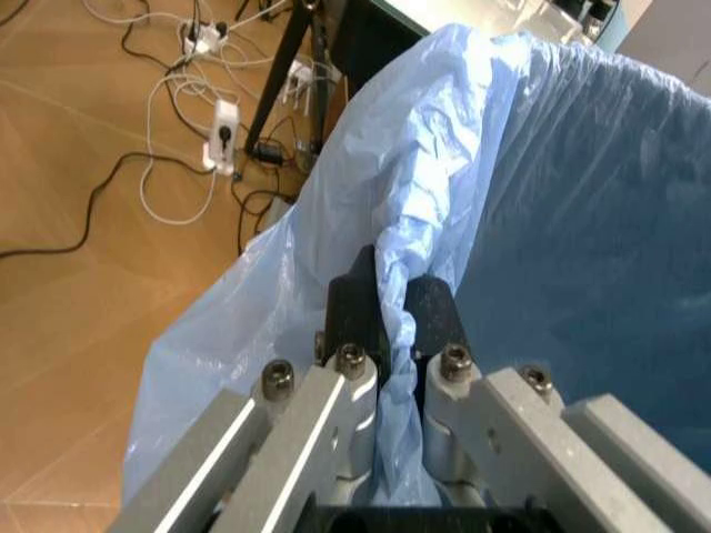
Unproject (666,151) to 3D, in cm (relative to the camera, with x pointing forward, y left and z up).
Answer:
(17.2, -15.1, 4.2)

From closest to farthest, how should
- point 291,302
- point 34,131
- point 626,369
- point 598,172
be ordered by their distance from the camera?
1. point 291,302
2. point 598,172
3. point 626,369
4. point 34,131

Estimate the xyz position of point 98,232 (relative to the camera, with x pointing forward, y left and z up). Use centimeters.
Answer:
(87.4, 62.5, 6.3)

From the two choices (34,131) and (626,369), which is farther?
(34,131)

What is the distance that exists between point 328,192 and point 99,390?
2.607 feet

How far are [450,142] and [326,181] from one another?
1.90 inches

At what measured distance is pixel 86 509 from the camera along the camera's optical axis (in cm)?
62.5

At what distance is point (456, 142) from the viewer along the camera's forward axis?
122 millimetres

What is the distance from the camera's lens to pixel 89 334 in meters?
0.76

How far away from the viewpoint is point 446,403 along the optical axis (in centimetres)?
8.7

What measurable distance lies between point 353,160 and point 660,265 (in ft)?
0.57

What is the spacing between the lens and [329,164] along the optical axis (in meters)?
0.14

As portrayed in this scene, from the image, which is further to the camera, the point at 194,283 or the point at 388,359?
the point at 194,283

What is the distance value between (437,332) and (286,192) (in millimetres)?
1210

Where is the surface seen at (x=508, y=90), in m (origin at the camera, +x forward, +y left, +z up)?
(0.152, -0.066, 0.056)

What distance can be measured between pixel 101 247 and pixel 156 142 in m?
0.34

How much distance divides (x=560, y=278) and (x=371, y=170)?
14.8 centimetres

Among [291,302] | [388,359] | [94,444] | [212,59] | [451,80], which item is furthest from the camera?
[212,59]

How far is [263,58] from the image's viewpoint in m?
1.63

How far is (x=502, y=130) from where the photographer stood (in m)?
0.16

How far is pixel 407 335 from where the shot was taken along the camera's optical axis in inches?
3.83

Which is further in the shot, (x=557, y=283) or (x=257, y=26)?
(x=257, y=26)

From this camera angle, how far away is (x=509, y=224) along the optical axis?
201 mm
